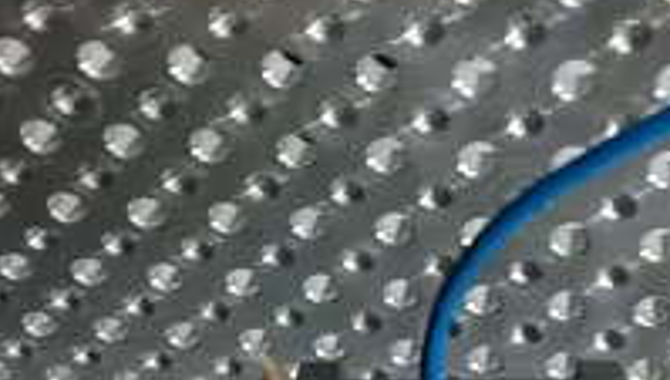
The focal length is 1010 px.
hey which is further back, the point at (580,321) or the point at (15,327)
the point at (15,327)
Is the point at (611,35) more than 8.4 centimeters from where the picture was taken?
yep
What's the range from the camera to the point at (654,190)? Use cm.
20.8 centimeters
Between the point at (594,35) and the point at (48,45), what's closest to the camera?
the point at (594,35)
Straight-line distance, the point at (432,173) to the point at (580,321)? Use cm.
5.2 centimeters
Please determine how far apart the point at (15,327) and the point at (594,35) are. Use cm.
17.5 centimeters
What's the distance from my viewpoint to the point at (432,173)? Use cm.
22.0 centimeters
